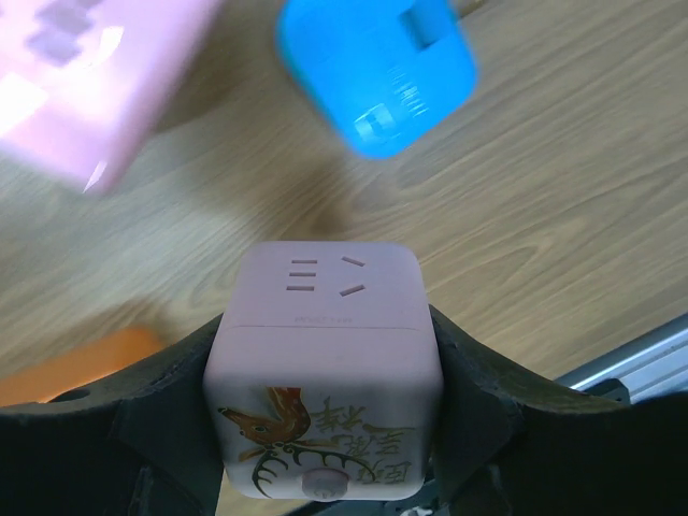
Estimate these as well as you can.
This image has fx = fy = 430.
- Checking: how far is point [426, 59] from my camera right now (cm)?
- Looks like 14.9 cm.
- Estimate depth: point [463, 48]. Answer in cm.
- 15.1 cm.
- How far into the scene is point [370, 72], counting from the camera (cm)?
- 14.7 cm from the camera.
- Estimate the real-world distance between point [201, 131] and point [370, 72]. Answer in cm.
- It's about 6.8 cm.
- For this image, determine the depth of point [291, 417]. Answer in cm.
- About 9.9 cm from the camera.
- distance camera point [201, 131]
Answer in cm.
- Looks like 16.3 cm.
